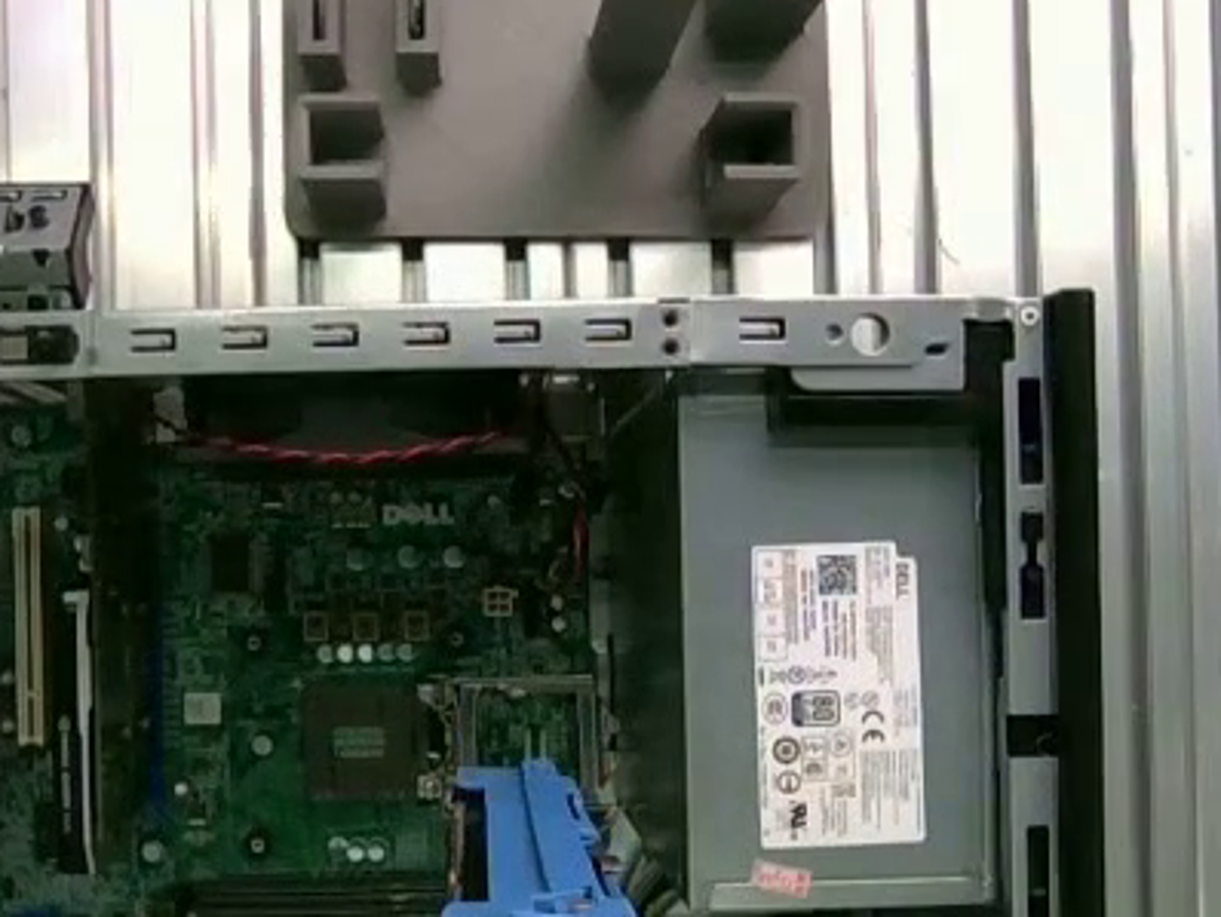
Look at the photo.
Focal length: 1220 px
the white sticker @ (842, 740) length estimate: 7.7 centimetres
camera depth of the white sticker @ (842, 740): 31.0 centimetres
the white sticker @ (842, 740) real width: 4.2 centimetres
